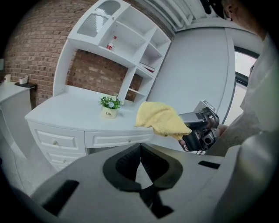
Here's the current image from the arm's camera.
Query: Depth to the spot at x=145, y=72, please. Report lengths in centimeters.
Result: around 70.1 centimeters
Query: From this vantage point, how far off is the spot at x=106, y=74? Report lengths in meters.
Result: around 0.744 meters
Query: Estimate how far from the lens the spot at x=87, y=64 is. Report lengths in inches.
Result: around 22.5 inches
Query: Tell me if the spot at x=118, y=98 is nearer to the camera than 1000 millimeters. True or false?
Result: true
